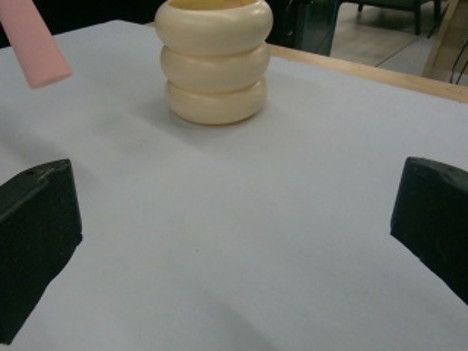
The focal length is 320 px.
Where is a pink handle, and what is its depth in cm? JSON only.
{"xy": [44, 65], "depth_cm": 21.0}
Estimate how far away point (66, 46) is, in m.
0.518
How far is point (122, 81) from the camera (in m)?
0.397
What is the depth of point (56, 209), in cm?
7.9
